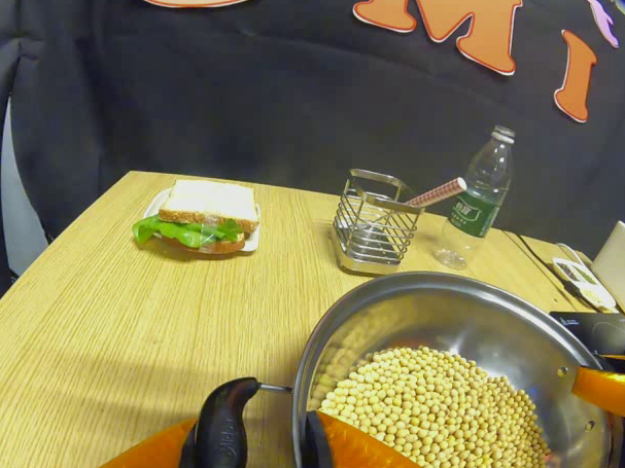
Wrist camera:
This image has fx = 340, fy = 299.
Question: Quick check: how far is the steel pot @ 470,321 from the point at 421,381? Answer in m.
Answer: Around 0.078 m.

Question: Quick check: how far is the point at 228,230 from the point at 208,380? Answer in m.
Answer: Around 0.181 m.

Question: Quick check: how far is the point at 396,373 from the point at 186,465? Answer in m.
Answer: Around 0.187 m.

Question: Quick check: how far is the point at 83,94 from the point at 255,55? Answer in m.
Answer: Around 0.347 m.

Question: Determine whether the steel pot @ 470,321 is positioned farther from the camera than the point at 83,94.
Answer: No.

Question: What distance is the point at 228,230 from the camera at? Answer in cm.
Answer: Around 33.7 cm.

